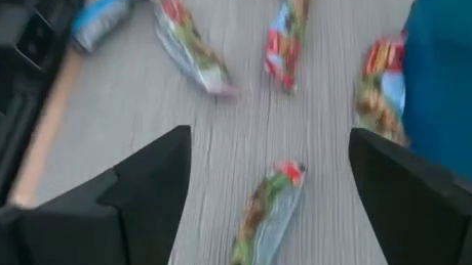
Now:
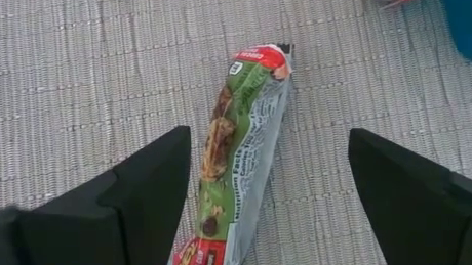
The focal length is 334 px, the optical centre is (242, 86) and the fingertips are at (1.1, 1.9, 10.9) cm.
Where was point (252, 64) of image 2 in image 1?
[280, 173]
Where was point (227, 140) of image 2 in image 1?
[257, 216]
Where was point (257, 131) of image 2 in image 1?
[275, 216]
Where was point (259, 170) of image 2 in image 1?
[272, 242]
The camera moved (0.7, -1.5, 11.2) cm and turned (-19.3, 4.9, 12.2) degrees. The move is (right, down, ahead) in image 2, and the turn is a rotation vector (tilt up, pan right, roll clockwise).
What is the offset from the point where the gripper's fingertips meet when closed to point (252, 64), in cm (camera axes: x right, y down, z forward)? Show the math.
Same point in image 1: (280, 173)
Lens distortion: small, but the parallax is too slight for a reliable depth
Estimated depth ≈ 15.0 cm
Right of the camera = (x - centre x) × depth / focal length = (252 - 242) × 15.0 / 334 = 0.4 cm
Down from the camera = (y - centre y) × depth / focal length = (64 - 86) × 15.0 / 334 = -1.0 cm
Offset = (right, down, depth) - fingertips = (0.4, -1.0, 15.0) - (1.1, 1.9, 10.9) = (-0.7, -2.9, 4.1) cm
Between the fingers? no
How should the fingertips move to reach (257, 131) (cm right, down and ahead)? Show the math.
Same point in image 1: (275, 216)
Lens distortion: small
With the camera's turn undone = (275, 216) rotated by (19.3, -4.9, -12.2) degrees = (258, 92)
Disparity in y = 92 - 131 = -39 px
Pixels from centre = 92 - 86 = 6 px
Depth = (focal length × move down - pixels from centre × move ahead) / disparity = (334 × (-1.5) - 6 × 11.2) / (-39) = (-501 - 67.2) / (-39) = -568.2 / (-39) = 14.6 cm
Right of the camera = (x - centre x) × depth / focal length = (257 - 242) × 14.6 / 334 = 0.7 cm
Down from the camera = (y - centre y) × depth / focal length = (131 - 86) × 14.6 / 334 = 2.0 cm
Offset = (right, down, depth) - fingertips = (0.7, 2.0, 14.6) - (1.1, 1.9, 10.9) = (-0.4, 0.1, 3.7) cm
Between the fingers? no
